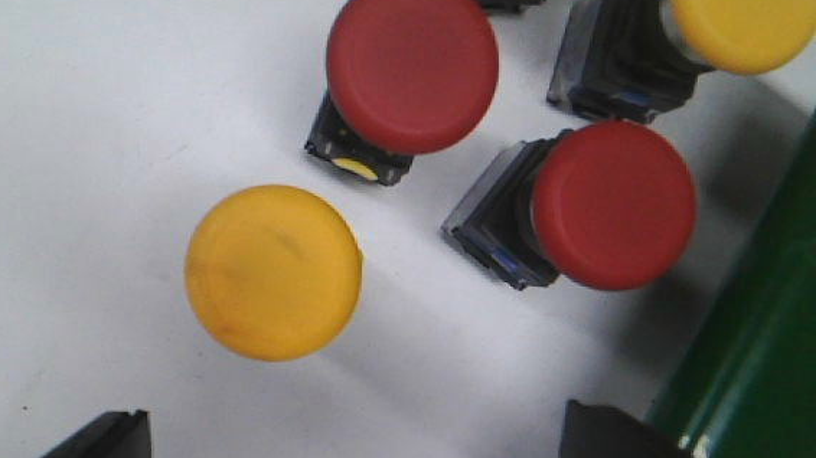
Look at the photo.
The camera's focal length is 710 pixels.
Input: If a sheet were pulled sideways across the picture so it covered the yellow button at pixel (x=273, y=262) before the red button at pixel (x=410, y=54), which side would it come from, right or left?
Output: left
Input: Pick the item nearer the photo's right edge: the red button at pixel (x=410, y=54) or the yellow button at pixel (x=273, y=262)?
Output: the red button
